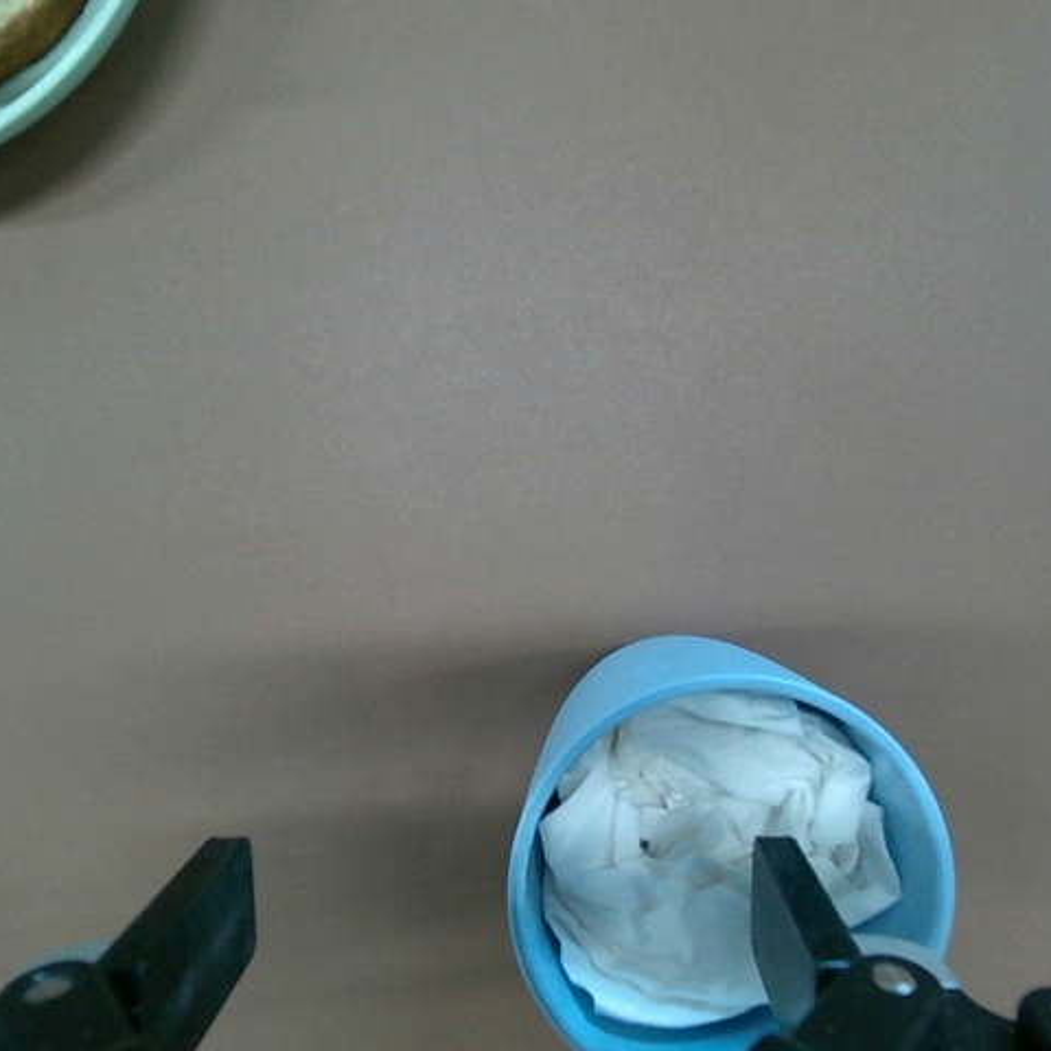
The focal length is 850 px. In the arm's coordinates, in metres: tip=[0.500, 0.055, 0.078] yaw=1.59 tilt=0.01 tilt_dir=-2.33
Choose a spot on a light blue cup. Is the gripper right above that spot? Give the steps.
Light blue cup: at (579, 728)
Where the gripper would land: (505, 855)
Gap right in the picture ≈ 0.015 m
Gap up in the picture ≈ 0.024 m
Picture right, in the arm's axes = (cos(yaw), sin(yaw)) = (cos(1.59), sin(1.59)) = (-0.019, 1.000)
Picture up, in the arm's axes = (-sin(yaw), cos(yaw)) = (-1.000, -0.019)
Move = gap right * picture right + gap up * picture up = 0.015 * (-0.019, 1.000) + 0.024 * (-1.000, -0.019) = (-0.024, 0.015) m
Goal = tip + move = (0.500, 0.055) + (-0.024, 0.015) = (0.476, 0.070) m
Length of the move = sqrt((-0.024)^2 + 0.015^2) = 0.028 m
Lined up (within 0.02 m)? 0.028 >= 0.02, so no
